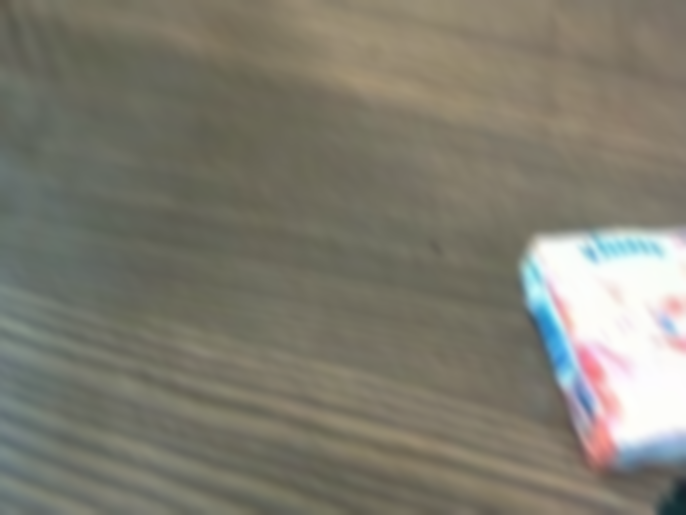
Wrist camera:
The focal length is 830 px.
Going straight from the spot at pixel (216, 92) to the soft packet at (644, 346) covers 17.6 centimeters.
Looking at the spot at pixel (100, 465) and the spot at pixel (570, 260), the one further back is the spot at pixel (570, 260).
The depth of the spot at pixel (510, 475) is 26.0 centimeters.
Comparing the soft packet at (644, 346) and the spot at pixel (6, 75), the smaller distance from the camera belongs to the soft packet at (644, 346).
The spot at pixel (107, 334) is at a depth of 25.6 centimeters.
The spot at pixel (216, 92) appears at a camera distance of 31.8 centimeters.
